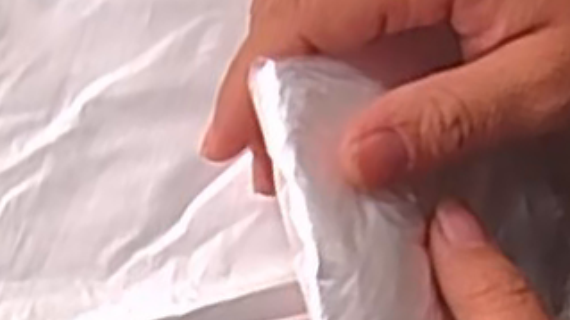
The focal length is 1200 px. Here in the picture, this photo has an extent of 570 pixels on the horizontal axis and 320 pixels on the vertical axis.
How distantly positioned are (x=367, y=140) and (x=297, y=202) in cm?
2.1

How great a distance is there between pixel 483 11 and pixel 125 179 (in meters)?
0.106

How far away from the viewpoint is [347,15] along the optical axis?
26.7cm

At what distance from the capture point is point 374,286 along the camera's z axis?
251 mm

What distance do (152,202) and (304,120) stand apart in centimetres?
6.4

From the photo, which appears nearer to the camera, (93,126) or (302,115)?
(302,115)

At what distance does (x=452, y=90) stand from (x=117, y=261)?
10.2 cm

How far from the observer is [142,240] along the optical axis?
0.312 m

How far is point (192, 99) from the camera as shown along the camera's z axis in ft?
1.044

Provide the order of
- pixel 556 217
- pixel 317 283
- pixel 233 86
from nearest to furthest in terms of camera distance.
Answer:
pixel 317 283, pixel 233 86, pixel 556 217

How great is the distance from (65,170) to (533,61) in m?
0.126

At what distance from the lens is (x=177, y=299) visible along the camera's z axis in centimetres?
30.8

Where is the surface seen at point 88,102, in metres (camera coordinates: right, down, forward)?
(-0.052, -0.015, 0.320)

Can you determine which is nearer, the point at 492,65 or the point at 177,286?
the point at 492,65

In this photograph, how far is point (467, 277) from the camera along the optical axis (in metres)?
0.265

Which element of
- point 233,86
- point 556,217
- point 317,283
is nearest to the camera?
point 317,283

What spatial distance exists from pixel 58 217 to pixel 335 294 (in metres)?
0.096

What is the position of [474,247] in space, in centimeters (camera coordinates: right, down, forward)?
(4.3, 2.0, 27.0)

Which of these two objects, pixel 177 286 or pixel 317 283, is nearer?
pixel 317 283

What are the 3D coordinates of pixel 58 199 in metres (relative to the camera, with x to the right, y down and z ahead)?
(-0.059, 0.010, 0.315)

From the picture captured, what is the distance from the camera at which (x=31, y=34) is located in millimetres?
323

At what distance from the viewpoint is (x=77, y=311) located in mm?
308

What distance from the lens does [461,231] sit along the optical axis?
273 millimetres
